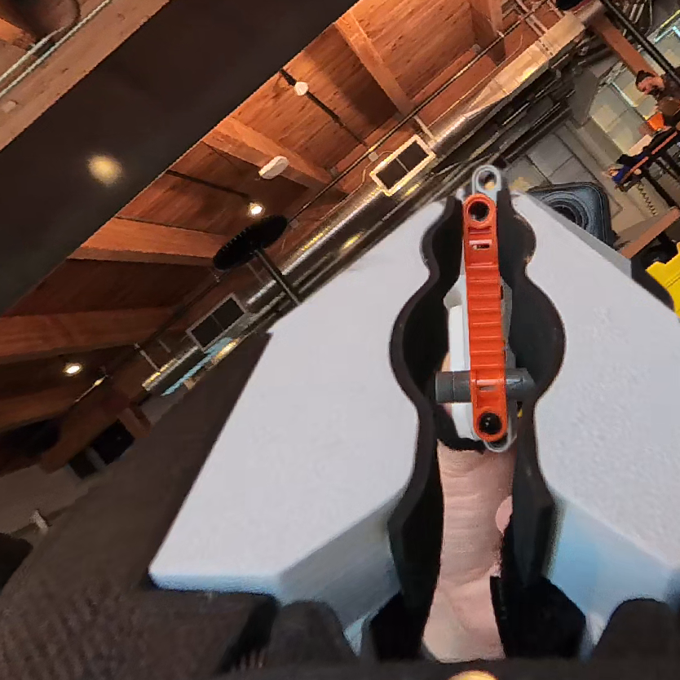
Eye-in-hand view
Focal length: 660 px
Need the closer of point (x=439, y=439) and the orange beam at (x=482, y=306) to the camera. The closer one is the orange beam at (x=482, y=306).
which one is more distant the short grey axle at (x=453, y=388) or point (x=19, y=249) Point (x=19, y=249) sits farther back.
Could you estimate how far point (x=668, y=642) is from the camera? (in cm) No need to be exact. About 6cm from the camera.
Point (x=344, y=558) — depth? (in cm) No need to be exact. 7cm, roughly.
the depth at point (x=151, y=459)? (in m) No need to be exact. Roughly 0.08m from the viewpoint.
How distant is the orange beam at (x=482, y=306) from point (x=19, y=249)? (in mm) My estimate is 3761mm.
